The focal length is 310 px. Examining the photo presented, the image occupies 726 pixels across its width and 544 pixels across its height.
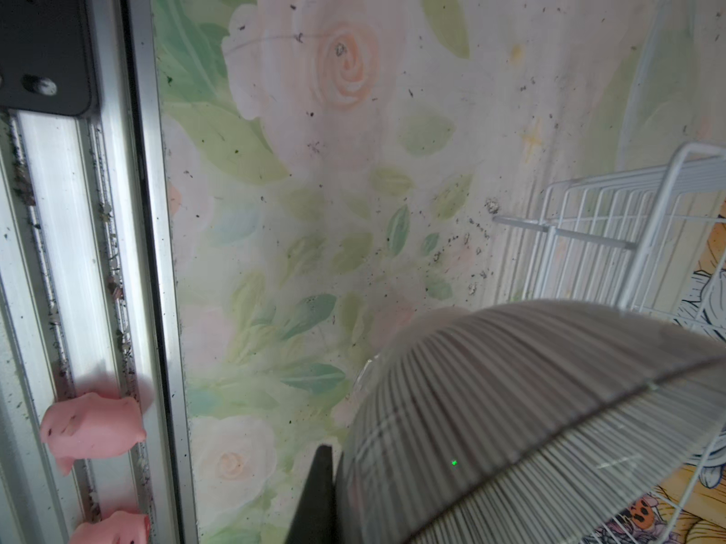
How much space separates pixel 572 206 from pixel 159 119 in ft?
1.167

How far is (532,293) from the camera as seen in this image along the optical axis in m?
0.329

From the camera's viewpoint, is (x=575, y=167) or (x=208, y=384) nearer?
(x=208, y=384)

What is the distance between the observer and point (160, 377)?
0.184 m

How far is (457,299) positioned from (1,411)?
315mm

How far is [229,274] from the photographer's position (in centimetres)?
18.6

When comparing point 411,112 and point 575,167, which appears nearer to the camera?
point 411,112

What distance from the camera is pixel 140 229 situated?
0.161 metres

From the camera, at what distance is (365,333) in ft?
0.808

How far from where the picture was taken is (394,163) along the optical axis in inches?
8.59

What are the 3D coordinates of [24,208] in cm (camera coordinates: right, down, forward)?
(-16.3, -2.9, 13.7)

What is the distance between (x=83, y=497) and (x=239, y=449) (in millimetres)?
98

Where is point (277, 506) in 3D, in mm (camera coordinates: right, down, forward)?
(-75, 192, 253)

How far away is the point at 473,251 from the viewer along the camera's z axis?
0.906ft

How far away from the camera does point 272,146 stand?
7.05 inches

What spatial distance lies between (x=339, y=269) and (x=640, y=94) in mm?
339

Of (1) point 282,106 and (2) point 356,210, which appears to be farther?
(2) point 356,210

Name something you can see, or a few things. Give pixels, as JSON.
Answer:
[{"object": "bowl", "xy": [554, 414]}]
